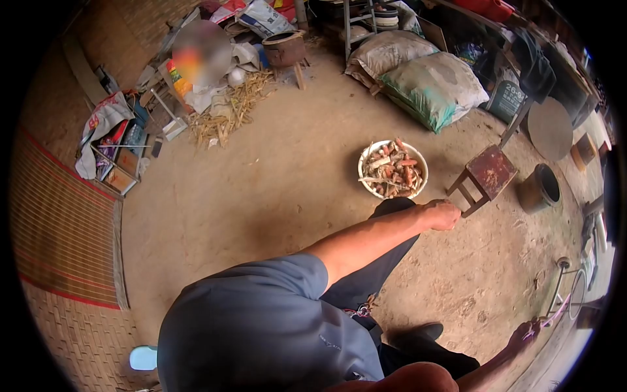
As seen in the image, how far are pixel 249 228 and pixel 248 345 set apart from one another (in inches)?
37.84

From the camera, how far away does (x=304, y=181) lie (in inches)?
43.79

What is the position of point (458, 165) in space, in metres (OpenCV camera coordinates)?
(0.853, -0.188, 0.964)

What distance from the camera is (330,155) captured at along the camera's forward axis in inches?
45.50

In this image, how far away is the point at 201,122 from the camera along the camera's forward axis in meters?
1.49

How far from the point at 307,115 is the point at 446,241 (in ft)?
3.87

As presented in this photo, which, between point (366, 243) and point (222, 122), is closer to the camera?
point (366, 243)

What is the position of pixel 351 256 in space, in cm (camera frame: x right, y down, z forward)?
(6.9, 11.1, 36.4)

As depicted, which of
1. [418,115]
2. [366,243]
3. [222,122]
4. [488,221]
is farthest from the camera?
[222,122]

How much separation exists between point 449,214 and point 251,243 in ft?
3.03

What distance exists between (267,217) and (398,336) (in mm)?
901

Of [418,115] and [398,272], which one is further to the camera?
[418,115]

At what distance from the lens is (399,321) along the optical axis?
73.5 centimetres

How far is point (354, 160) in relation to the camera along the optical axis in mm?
1127

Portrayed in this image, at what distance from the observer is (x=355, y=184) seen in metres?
1.04

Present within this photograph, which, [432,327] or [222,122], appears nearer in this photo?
[432,327]

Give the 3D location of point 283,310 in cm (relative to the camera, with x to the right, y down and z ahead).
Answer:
(-3.4, 12.4, 19.4)

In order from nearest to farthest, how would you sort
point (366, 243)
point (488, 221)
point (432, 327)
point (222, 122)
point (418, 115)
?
point (366, 243)
point (432, 327)
point (488, 221)
point (418, 115)
point (222, 122)

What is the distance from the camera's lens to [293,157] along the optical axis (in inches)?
47.40

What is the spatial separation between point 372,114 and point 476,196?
85.1 centimetres

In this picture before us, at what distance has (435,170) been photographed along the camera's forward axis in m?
0.99

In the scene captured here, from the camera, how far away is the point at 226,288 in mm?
159

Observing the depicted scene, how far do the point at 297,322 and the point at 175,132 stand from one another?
6.792 ft
